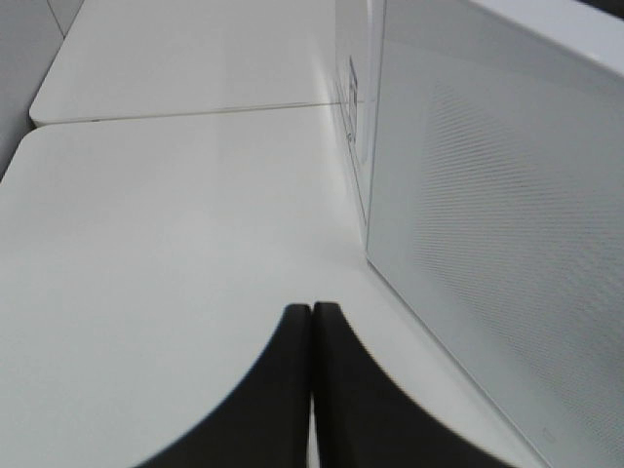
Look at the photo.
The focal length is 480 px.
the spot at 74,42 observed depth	69.4 centimeters.
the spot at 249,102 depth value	58.5 centimeters.
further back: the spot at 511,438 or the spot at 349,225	The spot at 349,225.
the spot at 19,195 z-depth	49.2 centimeters.
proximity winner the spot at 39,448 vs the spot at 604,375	The spot at 604,375.
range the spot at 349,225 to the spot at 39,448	29.1 centimeters.
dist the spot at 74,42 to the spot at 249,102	30.4 centimeters.
